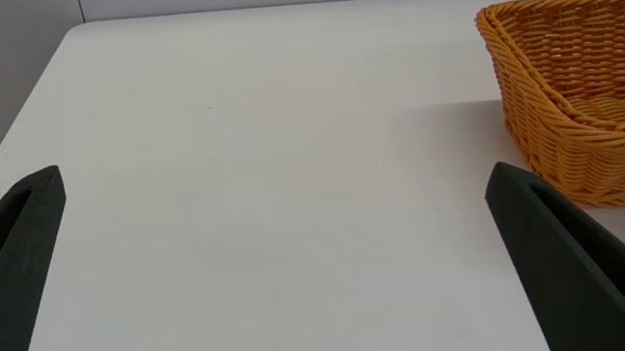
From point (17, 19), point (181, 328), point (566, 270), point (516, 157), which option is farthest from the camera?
point (17, 19)

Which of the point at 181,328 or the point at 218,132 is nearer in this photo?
the point at 181,328

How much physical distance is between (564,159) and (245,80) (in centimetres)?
30.9

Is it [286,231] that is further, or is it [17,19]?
[17,19]

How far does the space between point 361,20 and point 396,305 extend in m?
0.420

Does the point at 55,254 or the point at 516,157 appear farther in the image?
the point at 516,157

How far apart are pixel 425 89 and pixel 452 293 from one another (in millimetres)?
251

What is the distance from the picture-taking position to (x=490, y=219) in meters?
0.421

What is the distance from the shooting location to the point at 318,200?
0.434m

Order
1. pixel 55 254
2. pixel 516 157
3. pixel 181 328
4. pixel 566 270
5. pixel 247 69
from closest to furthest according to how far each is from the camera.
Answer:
pixel 566 270
pixel 181 328
pixel 55 254
pixel 516 157
pixel 247 69

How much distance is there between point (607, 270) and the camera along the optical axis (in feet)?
0.329

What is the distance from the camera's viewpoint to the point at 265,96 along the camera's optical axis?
54.9 centimetres

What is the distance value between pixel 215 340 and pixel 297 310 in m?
0.055

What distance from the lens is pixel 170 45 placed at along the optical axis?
0.634 m

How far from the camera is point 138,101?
542 millimetres

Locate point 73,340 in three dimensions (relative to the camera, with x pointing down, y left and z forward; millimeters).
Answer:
(101, 147, 326)

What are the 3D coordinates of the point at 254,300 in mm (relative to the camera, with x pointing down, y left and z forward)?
(80, 37, 355)

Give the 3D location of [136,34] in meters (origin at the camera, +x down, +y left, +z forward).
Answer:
(-0.168, 0.210, 0.660)

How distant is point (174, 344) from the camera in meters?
0.327

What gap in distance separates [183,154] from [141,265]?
12.8 centimetres

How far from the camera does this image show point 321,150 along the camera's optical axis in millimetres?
483

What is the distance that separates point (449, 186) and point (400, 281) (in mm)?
107

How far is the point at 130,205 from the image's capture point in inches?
16.66
